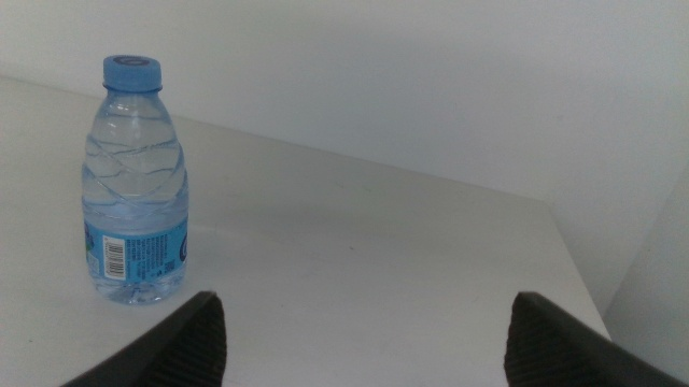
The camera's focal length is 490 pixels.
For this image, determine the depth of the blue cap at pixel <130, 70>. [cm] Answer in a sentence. Looking through the camera, the blue cap at pixel <130, 70> is about 28.3 cm away.
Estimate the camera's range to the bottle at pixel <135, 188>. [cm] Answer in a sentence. Seen from the camera, the bottle at pixel <135, 188> lies at a depth of 30.6 cm.
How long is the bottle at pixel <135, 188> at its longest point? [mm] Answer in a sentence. Along its longest axis, the bottle at pixel <135, 188> measures 167 mm.
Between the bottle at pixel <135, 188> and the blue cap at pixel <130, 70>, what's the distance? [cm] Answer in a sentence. The bottle at pixel <135, 188> and the blue cap at pixel <130, 70> sit about 7.2 cm from each other.
